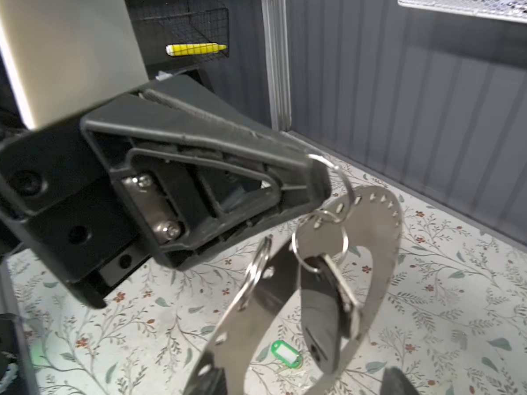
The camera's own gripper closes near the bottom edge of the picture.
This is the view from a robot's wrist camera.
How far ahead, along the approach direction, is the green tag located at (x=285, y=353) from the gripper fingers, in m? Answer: The along-axis distance from the fingertips to the green tag located at (x=285, y=353) works out to 0.235 m.
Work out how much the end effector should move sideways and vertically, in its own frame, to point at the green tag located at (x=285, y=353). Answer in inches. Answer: Aligning the claw with the green tag located at (x=285, y=353) in the gripper's frame takes 0.9 in to the left and 10.6 in down.
